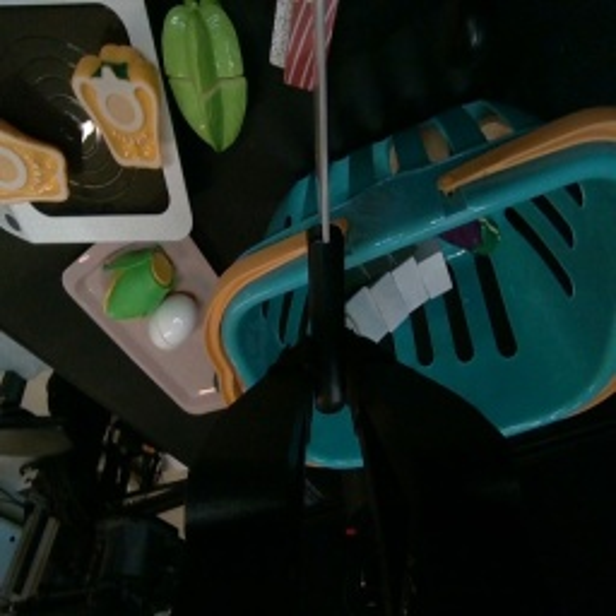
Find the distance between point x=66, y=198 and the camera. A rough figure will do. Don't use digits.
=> Two hundred eighty-three millimetres
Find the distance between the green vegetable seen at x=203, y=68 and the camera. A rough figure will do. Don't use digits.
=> Two hundred thirty-six millimetres
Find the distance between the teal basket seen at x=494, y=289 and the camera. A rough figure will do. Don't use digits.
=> Three hundred thirty-seven millimetres
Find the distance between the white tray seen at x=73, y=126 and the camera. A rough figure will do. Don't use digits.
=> Two hundred sixty-seven millimetres
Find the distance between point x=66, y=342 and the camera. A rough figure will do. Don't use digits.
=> Four hundred fifty-four millimetres
